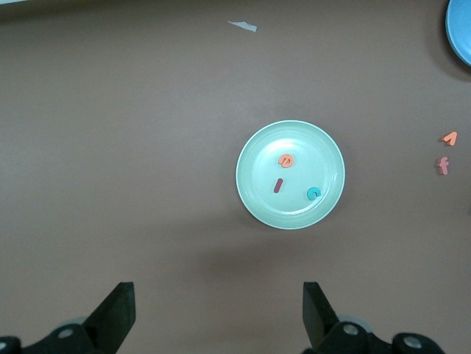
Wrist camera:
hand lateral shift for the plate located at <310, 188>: 0.145 m to the right.
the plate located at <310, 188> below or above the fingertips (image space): Above.
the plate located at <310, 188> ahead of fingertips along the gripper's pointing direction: 0.373 m.
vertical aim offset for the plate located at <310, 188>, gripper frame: 0.014 m up.
